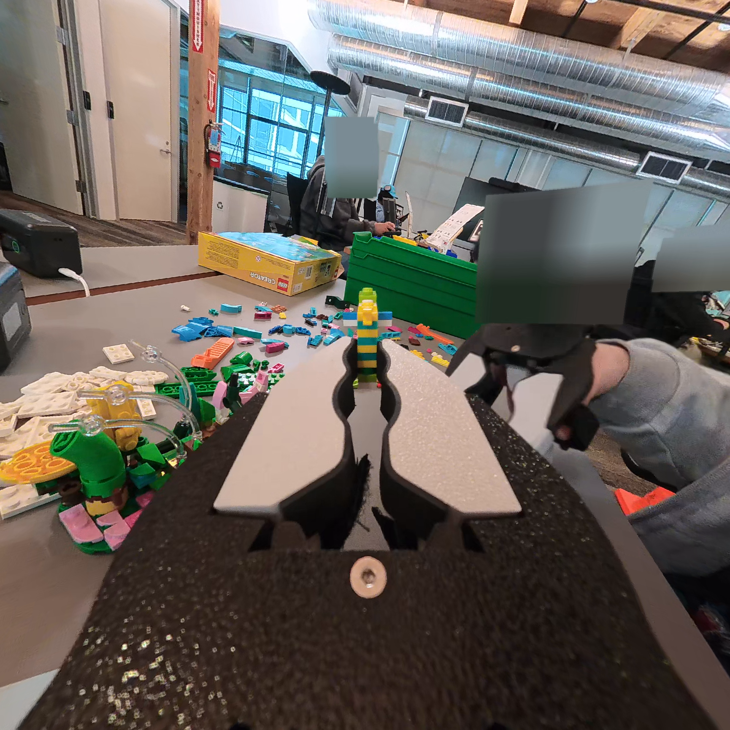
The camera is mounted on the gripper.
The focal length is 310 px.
What is the depth value of the yellow box at column 268, row 262? -> The camera is 534 mm from the yellow box at column 268, row 262.
What is the depth value of the striped lego column at column 367, row 340? -> The camera is 121 mm from the striped lego column at column 367, row 340.
What is the depth value of the grey table at column 118, row 324? -> The camera is 315 mm from the grey table at column 118, row 324.
What is the depth value of the green plant model at column 94, row 466? -> The camera is 131 mm from the green plant model at column 94, row 466.
What is the depth value of the green bin at column 411, row 292? -> The camera is 577 mm from the green bin at column 411, row 292.
What is the depth value of the surface at column 359, row 349? -> The camera is 123 mm from the surface at column 359, row 349.
How far does the surface at column 7, row 154 lie from the point of view of this shot? -> Close to 3368 mm.
In this picture, how far from the camera is the surface at column 79, row 203? -> The surface at column 79, row 203 sits about 3436 mm away.
